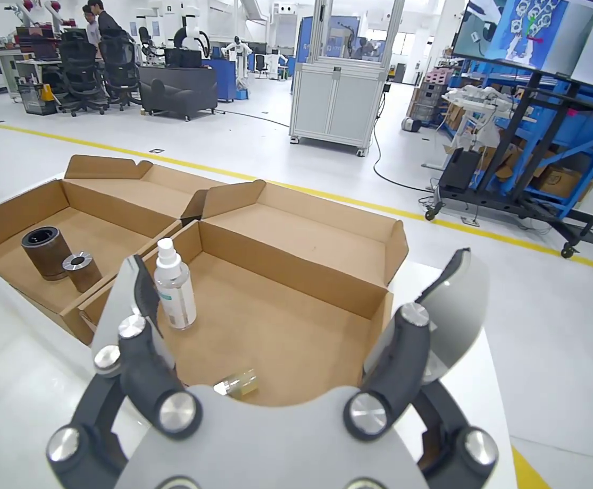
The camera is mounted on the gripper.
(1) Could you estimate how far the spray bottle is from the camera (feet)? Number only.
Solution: 1
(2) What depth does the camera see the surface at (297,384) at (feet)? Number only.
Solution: 1
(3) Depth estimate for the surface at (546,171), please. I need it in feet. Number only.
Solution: 5
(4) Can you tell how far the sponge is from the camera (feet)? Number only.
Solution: No sponge in view
